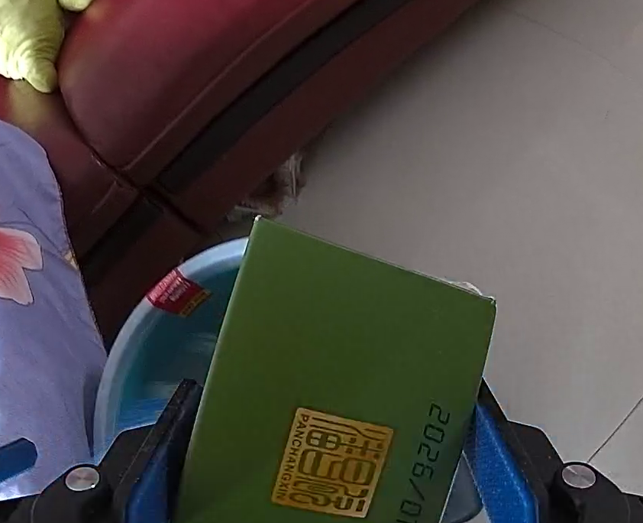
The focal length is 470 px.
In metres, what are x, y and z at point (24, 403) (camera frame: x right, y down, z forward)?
(-0.190, 0.089, 0.246)

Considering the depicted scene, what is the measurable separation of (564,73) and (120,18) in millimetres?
772

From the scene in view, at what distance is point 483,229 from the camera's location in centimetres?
69.9

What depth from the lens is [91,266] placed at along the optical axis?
0.645m

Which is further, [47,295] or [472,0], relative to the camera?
[472,0]

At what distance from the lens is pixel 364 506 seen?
93mm

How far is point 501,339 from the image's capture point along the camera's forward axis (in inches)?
24.55

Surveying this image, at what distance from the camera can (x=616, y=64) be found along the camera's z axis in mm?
716

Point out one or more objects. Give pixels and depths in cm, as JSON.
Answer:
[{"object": "green box", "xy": [331, 440], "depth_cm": 9.5}]

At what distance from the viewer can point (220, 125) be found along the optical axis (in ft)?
2.015

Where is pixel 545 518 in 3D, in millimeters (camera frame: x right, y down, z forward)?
(38, 44, 65)

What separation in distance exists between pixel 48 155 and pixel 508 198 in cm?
67.1

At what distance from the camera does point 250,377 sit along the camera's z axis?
0.096 m

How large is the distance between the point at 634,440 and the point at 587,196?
0.376 meters

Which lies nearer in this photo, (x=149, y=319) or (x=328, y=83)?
(x=149, y=319)

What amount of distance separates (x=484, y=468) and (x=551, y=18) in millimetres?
1016

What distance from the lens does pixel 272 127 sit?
2.213ft

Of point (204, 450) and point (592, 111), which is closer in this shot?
point (204, 450)
